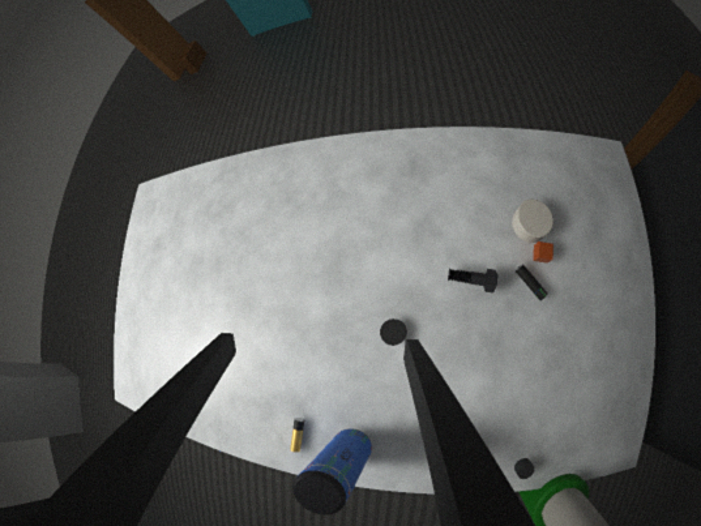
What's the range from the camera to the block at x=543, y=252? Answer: The range from the camera to the block at x=543, y=252 is 303 mm.
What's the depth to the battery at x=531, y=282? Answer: The camera is separated from the battery at x=531, y=282 by 307 mm.
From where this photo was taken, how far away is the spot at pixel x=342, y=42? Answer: The z-distance from the camera to the spot at pixel x=342, y=42 is 1656 mm.
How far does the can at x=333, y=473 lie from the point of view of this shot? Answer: The can at x=333, y=473 sits 216 mm from the camera.
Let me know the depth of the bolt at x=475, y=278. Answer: The z-distance from the camera to the bolt at x=475, y=278 is 321 mm.
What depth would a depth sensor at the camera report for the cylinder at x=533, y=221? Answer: The estimated depth of the cylinder at x=533, y=221 from the camera is 308 mm.
